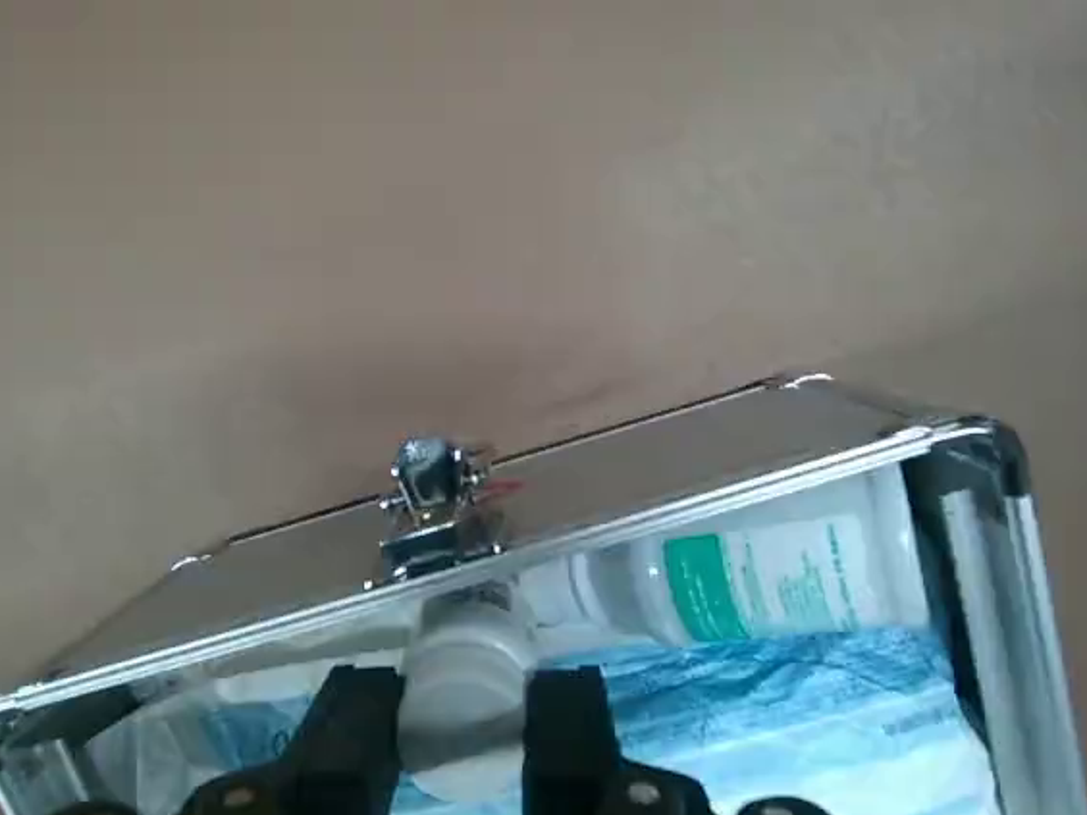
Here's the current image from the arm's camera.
Input: Set the gripper width for the green label: how wide is it? [millimeters] Leave out the unit.
Output: 14
Input: Where along the depth axis is the bottle near 818,559, counting from the camera? [millimeters] Leave out the unit.
Output: 168
Input: Distance between the bottle near 818,559 and the green label near 696,573 please
[millimeters] Leave out the unit.
Output: 27
Input: Quick one: depth of the green label? [millimeters] Leave out the unit.
Output: 175
